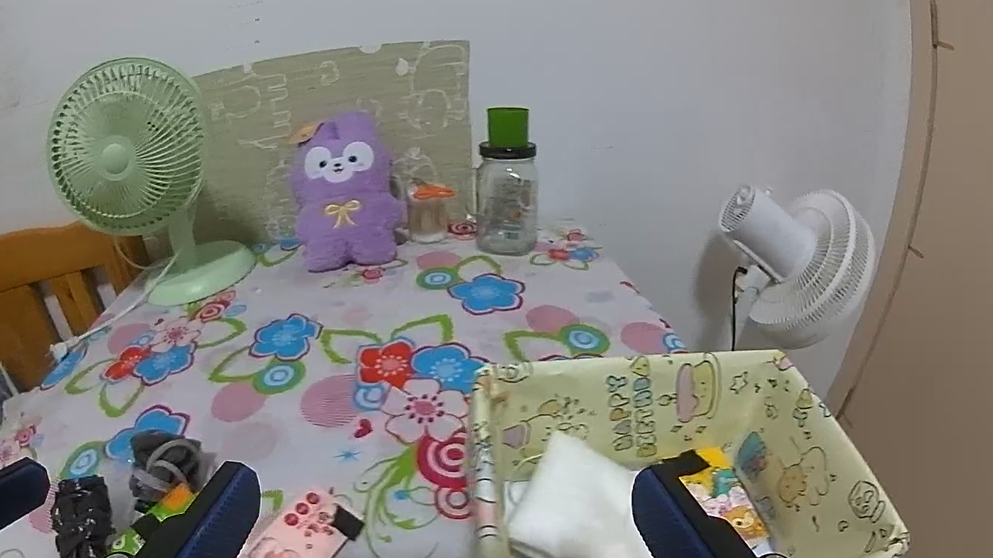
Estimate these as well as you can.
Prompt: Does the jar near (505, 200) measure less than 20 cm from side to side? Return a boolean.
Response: true

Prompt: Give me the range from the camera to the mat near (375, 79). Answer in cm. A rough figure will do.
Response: Depth: 58 cm.

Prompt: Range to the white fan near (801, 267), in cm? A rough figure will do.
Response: About 57 cm.

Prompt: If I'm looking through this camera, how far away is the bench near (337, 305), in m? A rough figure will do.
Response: Roughly 0.50 m from the viewpoint.

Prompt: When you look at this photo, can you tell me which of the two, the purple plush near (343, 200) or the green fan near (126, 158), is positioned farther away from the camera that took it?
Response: I'd go with the purple plush.

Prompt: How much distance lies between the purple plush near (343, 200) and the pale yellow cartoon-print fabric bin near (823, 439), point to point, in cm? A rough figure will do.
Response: About 55 cm apart.

